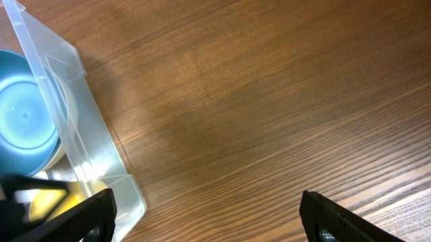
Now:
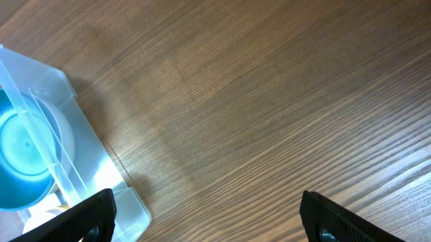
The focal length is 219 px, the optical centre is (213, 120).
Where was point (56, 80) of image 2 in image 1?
[69, 54]
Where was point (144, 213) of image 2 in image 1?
[140, 202]
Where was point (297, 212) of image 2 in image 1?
[296, 216]
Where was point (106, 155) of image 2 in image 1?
[109, 139]
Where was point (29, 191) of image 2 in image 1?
[19, 165]
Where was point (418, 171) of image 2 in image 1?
[408, 190]
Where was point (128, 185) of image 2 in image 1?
[127, 172]
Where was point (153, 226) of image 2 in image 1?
[147, 217]
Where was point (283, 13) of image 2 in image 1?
[305, 28]
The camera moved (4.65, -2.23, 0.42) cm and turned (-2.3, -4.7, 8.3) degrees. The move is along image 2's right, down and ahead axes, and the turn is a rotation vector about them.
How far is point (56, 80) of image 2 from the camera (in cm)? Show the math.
Match in image 1: (69, 54)
Lens distortion: small
Corrected for the turn = (69, 54) rotated by (2.3, 4.7, -8.3) degrees = (84, 67)
Shift in x = 84 − 56 = 28 px
Pixels from centre = 84 − 213 = -129 px
Depth = (focal length × move right − pixels from centre × move ahead) ÷ shift = (219 × 4.65 − (-129) × 0.42) ÷ 28 = (1018.35 − (-54.18)) ÷ 28 = 1072.53 ÷ 28 = 38.3 cm
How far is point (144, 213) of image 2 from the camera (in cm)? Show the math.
Match in image 1: (140, 202)
Lens distortion: small
Corrected for the turn = (140, 202) rotated by (2.3, 4.7, -8.3) degrees = (172, 199)
Shift in x = 172 − 144 = 28 px
Pixels from centre = 172 − 213 = -41 px
Depth = (focal length × move right − pixels from centre × move ahead) ÷ shift = (219 × 4.65 − (-41) × 0.42) ÷ 28 = (1018.35 − (-17.22)) ÷ 28 = 1035.57 ÷ 28 = 37.0 cm
